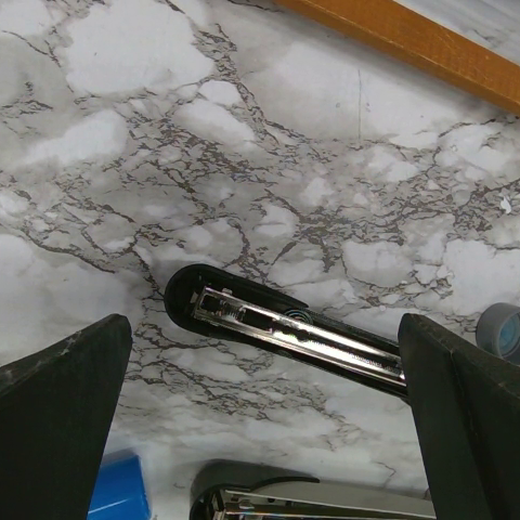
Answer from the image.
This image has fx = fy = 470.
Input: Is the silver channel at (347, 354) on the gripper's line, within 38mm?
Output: no
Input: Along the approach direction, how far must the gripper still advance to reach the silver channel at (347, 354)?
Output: The silver channel at (347, 354): 22mm.
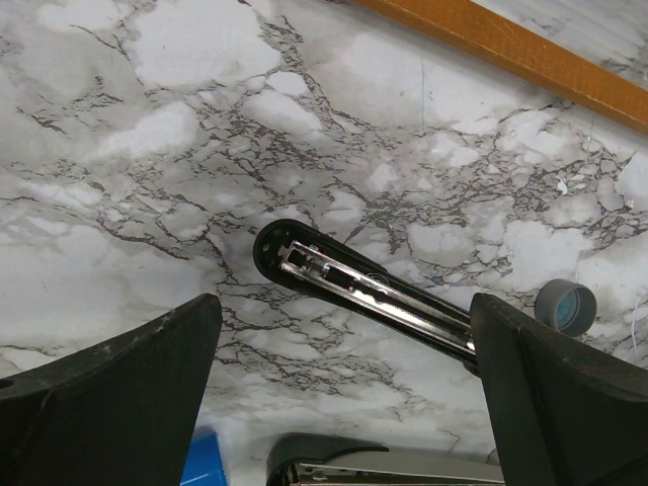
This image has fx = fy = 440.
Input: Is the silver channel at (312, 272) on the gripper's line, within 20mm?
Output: no
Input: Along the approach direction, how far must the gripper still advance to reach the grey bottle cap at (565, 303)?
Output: The grey bottle cap at (565, 303): 56mm.
